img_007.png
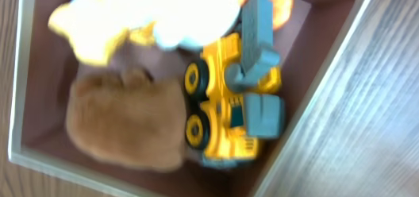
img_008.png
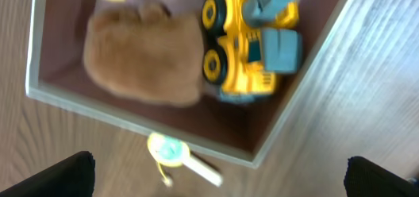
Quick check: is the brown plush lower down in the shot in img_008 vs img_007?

no

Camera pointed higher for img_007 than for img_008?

yes

